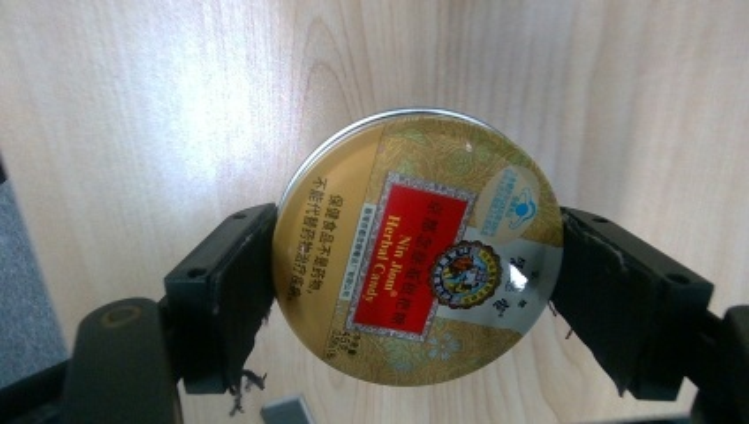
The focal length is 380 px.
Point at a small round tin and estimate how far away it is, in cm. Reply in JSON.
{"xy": [417, 239], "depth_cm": 8.4}
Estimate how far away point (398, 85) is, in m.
0.151
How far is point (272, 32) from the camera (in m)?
0.141
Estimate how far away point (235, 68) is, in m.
0.144
